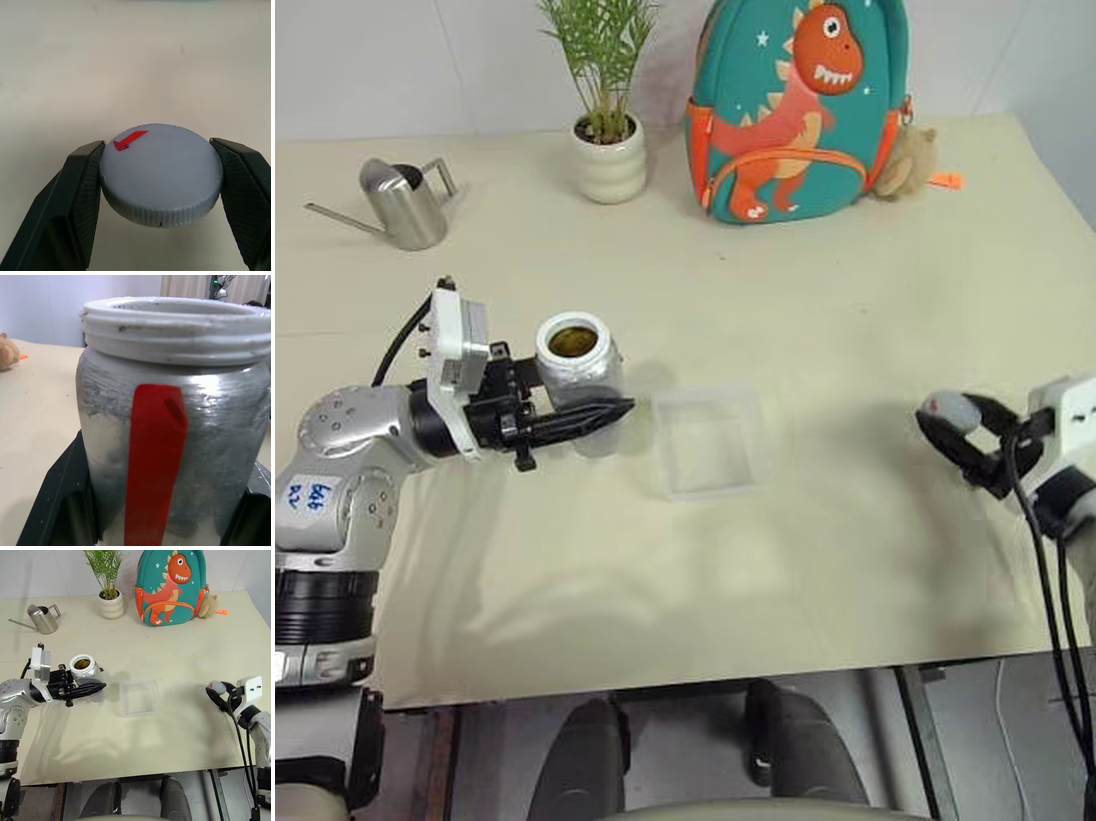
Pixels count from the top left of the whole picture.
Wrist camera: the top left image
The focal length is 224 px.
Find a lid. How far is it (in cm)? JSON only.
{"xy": [161, 174], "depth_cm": 7.8}
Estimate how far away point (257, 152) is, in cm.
7.5
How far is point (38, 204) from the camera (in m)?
0.061
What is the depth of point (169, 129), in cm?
9.6
